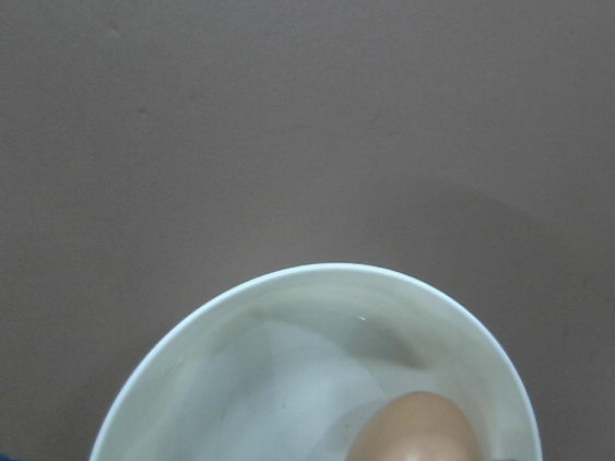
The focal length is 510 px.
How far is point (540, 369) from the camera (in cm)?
19.2
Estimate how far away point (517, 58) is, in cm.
19.8
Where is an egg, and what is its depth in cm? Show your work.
Position in the image: (421, 430)
Edges: (362, 429), (472, 429)
Span in the image = 472 - 362 = 110 px
Actual span ≈ 3.4 cm
Depth = focal length × actual span / span in the image = 510 × 3.4 / 110 = 15.8 cm
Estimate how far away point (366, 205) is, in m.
0.181
